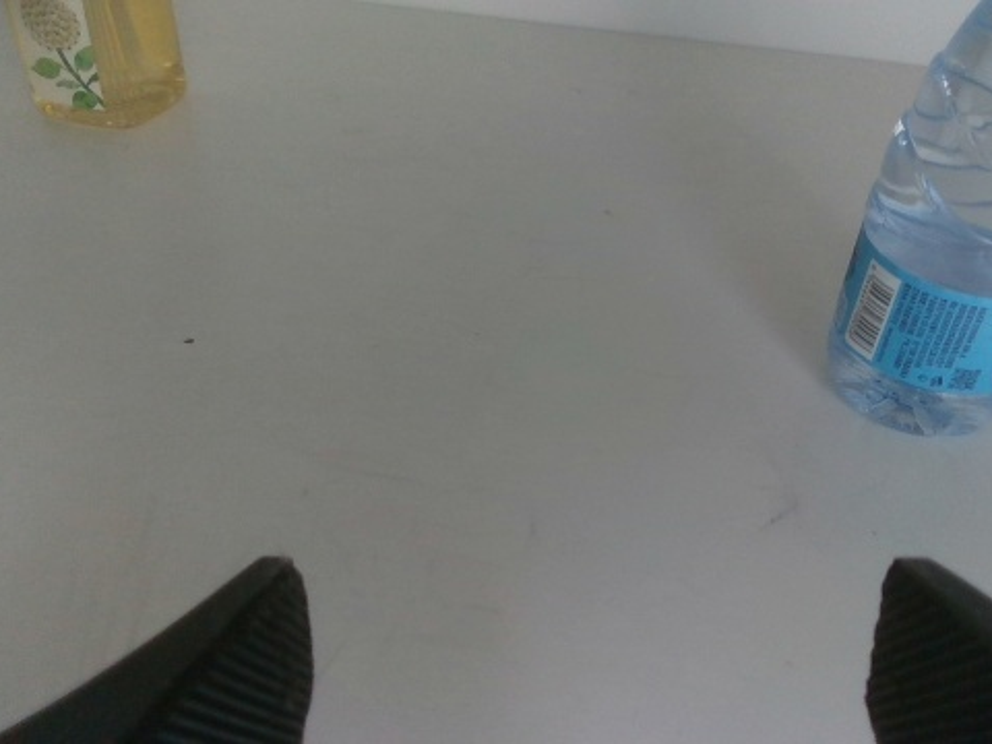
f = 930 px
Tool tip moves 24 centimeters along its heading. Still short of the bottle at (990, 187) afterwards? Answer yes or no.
No.
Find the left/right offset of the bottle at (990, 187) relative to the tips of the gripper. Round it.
Close to 12 centimeters right.
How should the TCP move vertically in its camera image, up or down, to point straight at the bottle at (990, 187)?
Up, in the image.
